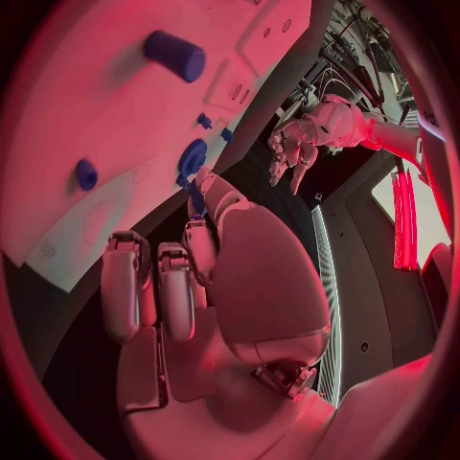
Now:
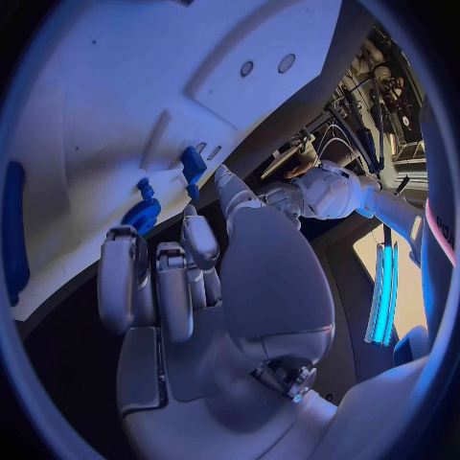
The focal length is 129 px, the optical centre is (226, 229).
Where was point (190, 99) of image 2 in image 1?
[238, 52]
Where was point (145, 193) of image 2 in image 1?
[205, 123]
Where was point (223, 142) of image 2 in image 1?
[250, 86]
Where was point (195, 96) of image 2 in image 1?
[241, 49]
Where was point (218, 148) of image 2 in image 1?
[247, 91]
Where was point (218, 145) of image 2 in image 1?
[247, 89]
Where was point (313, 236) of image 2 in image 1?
[330, 190]
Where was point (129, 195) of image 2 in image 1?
[190, 130]
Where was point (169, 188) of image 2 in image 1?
[212, 131]
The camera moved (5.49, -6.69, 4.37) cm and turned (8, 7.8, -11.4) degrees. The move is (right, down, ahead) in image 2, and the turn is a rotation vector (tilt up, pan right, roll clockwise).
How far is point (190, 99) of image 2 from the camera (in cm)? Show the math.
Match in image 1: (238, 52)
Lens distortion: too large to triangulate
Depth by eye ≈ 7.4 cm
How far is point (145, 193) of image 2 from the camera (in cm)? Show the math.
Match in image 1: (205, 123)
Lens distortion: too large to triangulate
Depth by eye ≈ 11.5 cm
